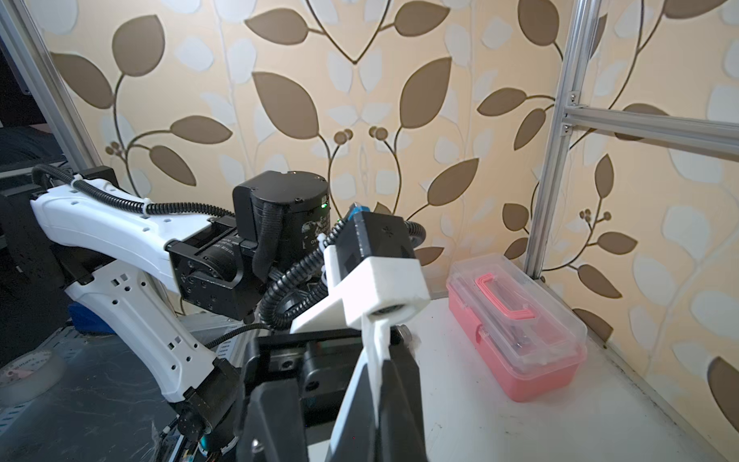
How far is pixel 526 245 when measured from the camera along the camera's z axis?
0.776 m

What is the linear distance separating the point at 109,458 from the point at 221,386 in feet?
0.842

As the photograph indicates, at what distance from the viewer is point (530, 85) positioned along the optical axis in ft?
1.954

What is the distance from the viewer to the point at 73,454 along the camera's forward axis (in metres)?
0.490

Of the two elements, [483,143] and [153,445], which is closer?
[153,445]

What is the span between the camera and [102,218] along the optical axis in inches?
10.26

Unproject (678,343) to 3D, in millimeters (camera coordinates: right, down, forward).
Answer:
(498, 169, 432)

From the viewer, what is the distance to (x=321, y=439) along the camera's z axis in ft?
0.436

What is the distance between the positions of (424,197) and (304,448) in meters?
0.625

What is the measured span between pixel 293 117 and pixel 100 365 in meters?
0.683

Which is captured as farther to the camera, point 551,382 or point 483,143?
point 483,143

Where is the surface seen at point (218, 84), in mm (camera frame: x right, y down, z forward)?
(-294, -268, 531)

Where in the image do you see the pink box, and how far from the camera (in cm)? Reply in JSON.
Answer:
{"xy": [518, 322], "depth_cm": 49.7}

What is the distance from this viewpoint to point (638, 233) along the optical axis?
18.91 inches

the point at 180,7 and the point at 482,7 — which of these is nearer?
the point at 180,7

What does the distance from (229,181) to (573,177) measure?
0.784 m

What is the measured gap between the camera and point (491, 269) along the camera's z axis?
62.5 cm

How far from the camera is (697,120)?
0.380m
